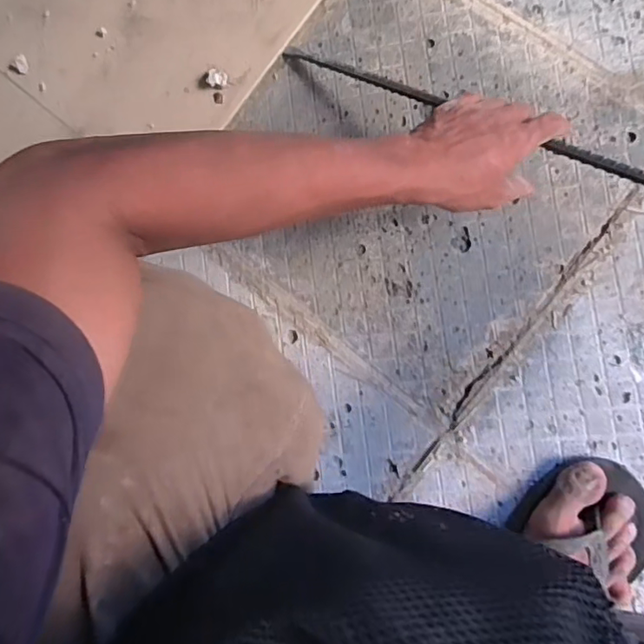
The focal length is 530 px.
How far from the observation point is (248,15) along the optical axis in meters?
0.56

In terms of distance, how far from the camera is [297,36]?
1.820ft

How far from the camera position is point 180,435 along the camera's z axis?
241 mm

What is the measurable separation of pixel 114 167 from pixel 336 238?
1.233 feet

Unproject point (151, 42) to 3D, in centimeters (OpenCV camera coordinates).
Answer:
(-20.2, -32.9, 57.1)

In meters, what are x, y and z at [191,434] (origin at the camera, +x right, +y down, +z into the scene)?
(-0.059, 0.047, 0.245)

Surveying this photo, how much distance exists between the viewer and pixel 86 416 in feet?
0.61

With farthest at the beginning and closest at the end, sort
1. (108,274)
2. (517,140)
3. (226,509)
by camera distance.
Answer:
(517,140), (226,509), (108,274)

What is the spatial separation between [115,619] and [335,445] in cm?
35.7

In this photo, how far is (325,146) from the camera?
31.6 centimetres

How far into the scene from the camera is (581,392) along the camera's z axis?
565mm

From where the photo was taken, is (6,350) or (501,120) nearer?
(6,350)

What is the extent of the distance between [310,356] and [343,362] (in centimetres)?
3.6

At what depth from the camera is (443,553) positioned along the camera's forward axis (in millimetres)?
236

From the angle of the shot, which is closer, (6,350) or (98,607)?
(6,350)

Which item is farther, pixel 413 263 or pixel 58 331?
pixel 413 263

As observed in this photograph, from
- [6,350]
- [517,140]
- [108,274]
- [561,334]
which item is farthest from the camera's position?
[561,334]

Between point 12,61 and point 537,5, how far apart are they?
61.1 centimetres

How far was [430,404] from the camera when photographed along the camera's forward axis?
0.58m

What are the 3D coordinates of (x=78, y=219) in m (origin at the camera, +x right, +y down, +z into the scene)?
(-0.097, -0.041, 0.203)

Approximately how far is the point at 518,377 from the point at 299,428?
0.35 metres

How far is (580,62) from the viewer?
1.742ft

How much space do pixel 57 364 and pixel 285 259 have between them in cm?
42.4
